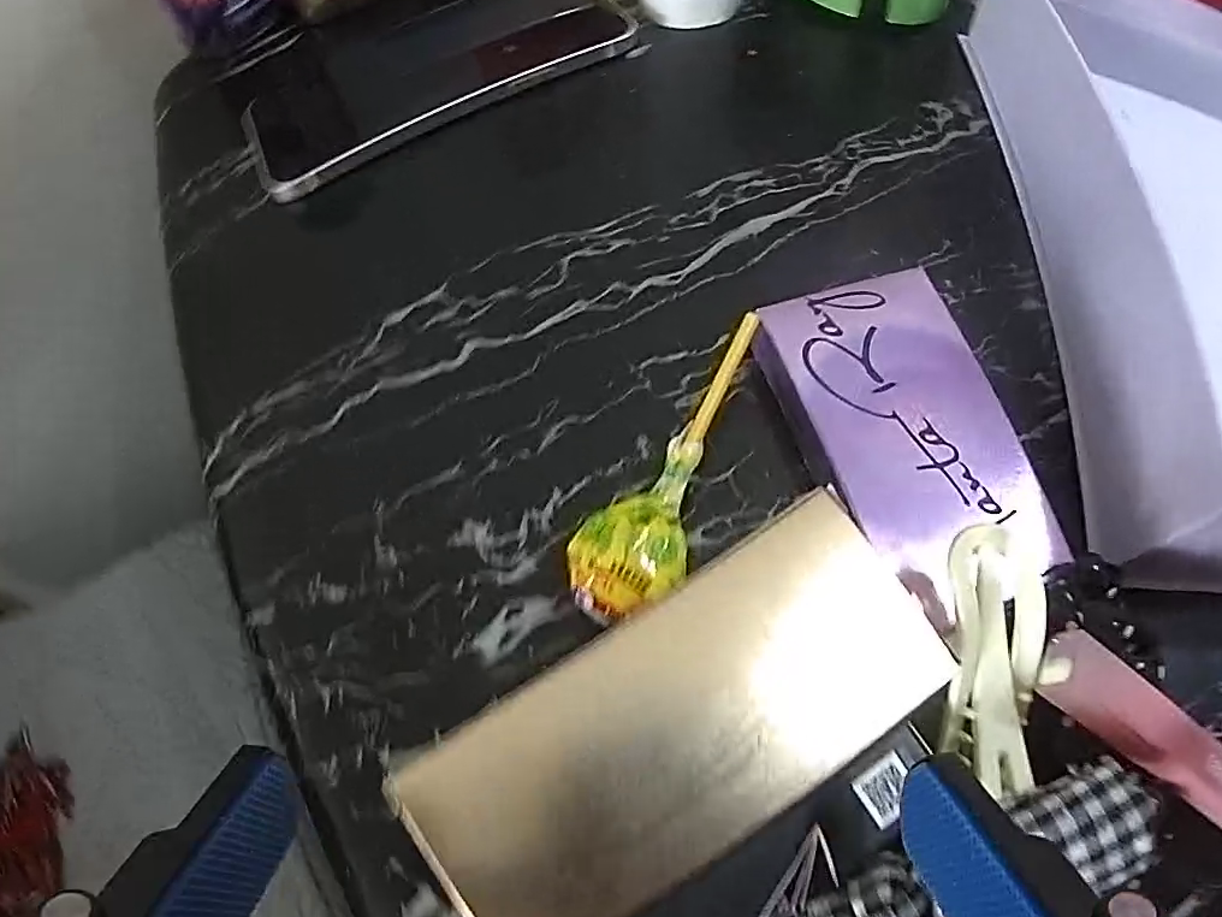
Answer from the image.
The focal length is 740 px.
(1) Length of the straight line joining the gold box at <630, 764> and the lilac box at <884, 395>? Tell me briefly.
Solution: Approximately 102 mm.
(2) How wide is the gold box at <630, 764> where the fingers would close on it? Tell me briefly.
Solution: Best guess: 44 mm.
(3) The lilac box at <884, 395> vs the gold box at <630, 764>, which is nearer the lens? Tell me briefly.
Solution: I'd say the gold box.
